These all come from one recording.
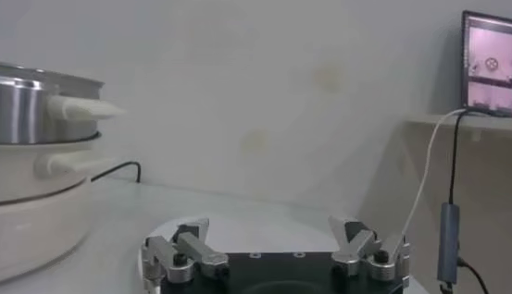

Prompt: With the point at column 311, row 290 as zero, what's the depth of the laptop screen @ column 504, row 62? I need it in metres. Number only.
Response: 0.558

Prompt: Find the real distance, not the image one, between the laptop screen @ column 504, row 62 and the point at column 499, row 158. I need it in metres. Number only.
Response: 0.222

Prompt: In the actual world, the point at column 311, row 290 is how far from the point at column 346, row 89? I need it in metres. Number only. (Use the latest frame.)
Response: 0.654

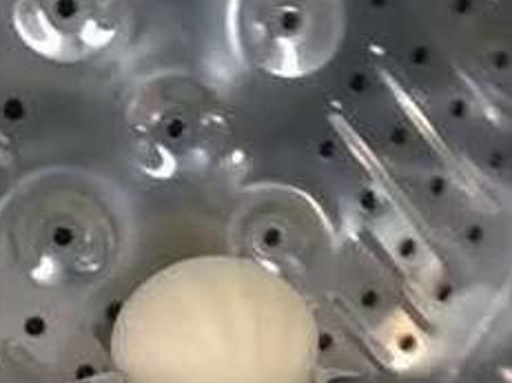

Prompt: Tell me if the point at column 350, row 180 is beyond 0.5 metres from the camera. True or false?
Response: false

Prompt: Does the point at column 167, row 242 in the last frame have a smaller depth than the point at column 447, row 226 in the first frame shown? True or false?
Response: true

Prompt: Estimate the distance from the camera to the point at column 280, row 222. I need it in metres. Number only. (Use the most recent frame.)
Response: 0.262

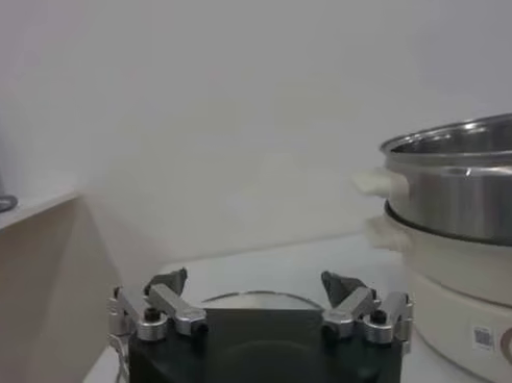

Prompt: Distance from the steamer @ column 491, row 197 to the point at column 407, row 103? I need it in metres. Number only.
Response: 0.476

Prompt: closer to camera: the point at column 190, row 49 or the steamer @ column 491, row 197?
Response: steamer @ column 491, row 197

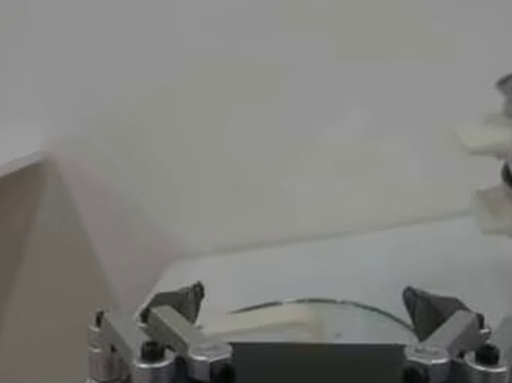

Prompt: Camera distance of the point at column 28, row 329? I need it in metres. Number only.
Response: 0.908

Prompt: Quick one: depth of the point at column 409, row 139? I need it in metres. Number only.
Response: 0.708

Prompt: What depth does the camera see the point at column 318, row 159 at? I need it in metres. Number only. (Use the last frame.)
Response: 0.738

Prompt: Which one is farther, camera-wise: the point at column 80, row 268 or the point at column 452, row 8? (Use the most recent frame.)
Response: point at column 80, row 268

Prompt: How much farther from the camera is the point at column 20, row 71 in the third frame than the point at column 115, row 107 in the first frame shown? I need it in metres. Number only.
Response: 0.347

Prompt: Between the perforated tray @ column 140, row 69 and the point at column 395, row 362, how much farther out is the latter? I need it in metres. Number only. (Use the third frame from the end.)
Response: 0.044

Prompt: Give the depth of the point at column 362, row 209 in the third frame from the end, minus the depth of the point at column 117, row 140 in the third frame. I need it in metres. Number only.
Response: -0.473

